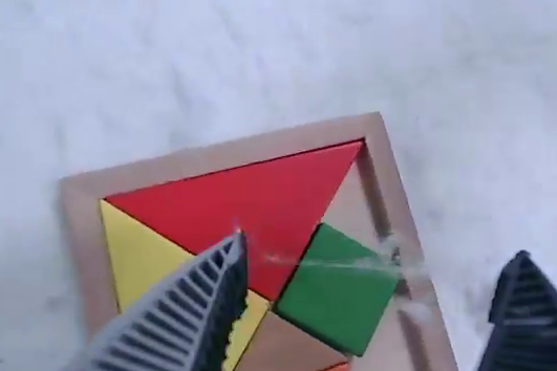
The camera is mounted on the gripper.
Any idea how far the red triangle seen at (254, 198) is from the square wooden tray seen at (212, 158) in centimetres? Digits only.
2.0
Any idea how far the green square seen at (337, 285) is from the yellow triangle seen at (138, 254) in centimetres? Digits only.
6.7
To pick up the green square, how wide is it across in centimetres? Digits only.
3.3
